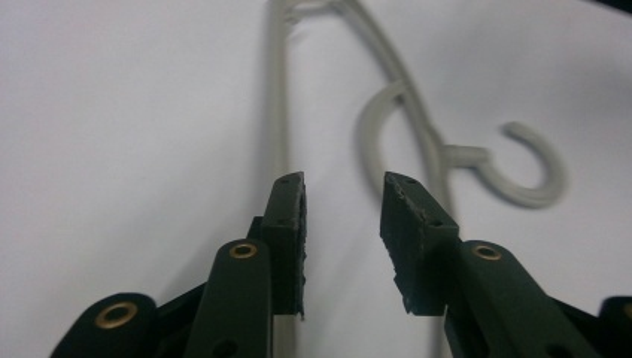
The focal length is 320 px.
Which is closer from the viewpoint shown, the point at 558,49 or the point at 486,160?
the point at 486,160

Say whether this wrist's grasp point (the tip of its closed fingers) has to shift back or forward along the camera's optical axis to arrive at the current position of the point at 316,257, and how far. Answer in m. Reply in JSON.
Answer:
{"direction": "forward", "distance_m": 0.053}

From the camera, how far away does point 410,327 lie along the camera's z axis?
0.506 ft

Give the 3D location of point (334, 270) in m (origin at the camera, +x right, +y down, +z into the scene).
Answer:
(0.009, 0.046, 0.164)

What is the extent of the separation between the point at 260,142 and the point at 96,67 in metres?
0.127

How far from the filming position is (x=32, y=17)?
0.233 m

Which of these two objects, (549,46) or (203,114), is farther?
(549,46)

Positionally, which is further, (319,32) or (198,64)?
(319,32)

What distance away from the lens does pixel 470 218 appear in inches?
7.48

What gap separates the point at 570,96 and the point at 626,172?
73 millimetres

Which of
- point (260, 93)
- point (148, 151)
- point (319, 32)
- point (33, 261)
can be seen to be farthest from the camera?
point (319, 32)

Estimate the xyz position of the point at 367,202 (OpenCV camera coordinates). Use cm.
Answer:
(3.0, 1.3, 18.7)

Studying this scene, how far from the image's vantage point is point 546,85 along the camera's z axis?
0.870ft

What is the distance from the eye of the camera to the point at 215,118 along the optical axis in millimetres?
206

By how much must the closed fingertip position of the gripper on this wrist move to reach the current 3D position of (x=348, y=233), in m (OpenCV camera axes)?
(0.008, 0.022, 0.062)

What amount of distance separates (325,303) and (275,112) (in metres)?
0.123

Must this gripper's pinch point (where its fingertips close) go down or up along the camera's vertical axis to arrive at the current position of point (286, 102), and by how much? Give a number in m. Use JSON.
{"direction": "up", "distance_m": 0.060}

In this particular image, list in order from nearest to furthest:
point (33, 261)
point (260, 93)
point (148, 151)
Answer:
point (33, 261) → point (148, 151) → point (260, 93)

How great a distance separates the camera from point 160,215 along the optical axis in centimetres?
16.8

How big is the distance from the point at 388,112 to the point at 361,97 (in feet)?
0.072

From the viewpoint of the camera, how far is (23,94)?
19.8 centimetres

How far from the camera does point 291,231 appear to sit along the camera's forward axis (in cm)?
7.5

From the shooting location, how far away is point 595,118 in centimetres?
25.3

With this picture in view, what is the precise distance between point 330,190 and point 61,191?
0.143m

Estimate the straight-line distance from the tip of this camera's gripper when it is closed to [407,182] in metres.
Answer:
0.025

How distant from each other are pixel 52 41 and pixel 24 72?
3.3 cm

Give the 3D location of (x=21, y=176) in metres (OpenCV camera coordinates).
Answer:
(-0.156, -0.001, 0.170)
